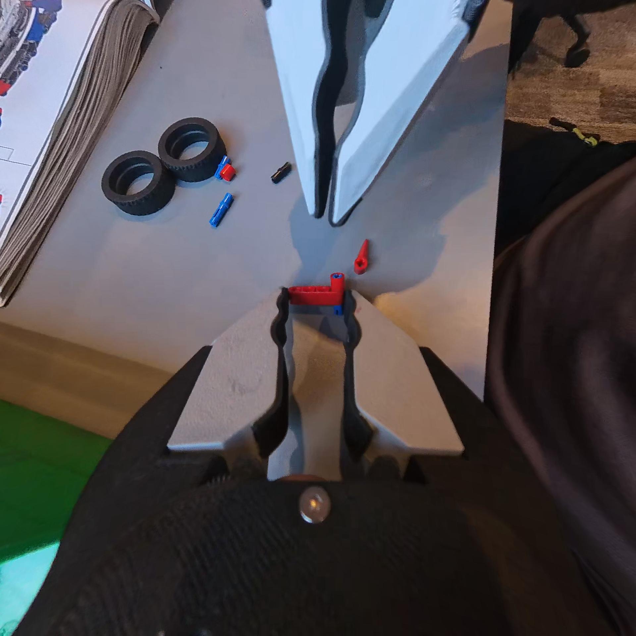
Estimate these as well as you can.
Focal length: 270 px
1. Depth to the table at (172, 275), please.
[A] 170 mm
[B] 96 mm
[A] 170 mm
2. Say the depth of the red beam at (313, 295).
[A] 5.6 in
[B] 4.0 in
[A] 5.6 in
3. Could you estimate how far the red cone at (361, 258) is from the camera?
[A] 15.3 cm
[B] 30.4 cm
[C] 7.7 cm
[A] 15.3 cm
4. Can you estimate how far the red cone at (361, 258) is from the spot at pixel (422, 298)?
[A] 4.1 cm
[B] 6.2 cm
[A] 4.1 cm
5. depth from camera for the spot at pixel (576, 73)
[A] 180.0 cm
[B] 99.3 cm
[B] 99.3 cm
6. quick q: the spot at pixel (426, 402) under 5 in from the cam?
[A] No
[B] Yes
[B] Yes
